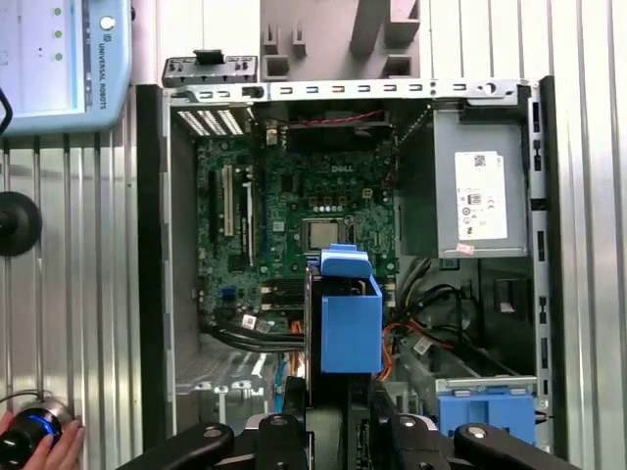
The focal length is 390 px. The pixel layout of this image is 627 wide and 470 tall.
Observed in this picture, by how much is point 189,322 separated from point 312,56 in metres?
0.362

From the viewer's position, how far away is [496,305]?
13.46 inches

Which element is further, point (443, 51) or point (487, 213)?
point (443, 51)

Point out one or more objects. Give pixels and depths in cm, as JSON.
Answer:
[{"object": "white sticker", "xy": [475, 196], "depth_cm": 34.0}, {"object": "blue latch", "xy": [485, 412], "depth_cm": 32.8}, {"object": "disk", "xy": [348, 313], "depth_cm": 12.4}]

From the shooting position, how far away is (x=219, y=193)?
47.7cm

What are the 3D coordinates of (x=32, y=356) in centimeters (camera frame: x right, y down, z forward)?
(-36.0, 15.0, 49.1)

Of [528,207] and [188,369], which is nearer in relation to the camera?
[528,207]

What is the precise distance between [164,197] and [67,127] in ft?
0.787

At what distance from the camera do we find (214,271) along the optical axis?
18.78 inches

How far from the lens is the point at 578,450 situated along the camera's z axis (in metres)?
0.495

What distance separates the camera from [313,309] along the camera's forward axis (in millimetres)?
131

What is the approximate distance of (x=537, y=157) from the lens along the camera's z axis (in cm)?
33.1

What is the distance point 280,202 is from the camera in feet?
1.573

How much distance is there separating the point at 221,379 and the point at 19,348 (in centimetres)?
32.2

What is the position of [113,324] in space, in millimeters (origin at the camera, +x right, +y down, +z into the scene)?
(-258, 109, 494)

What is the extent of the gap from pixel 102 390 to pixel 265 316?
0.237m

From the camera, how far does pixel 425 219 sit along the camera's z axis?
0.377m

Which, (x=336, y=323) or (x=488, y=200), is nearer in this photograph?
(x=336, y=323)
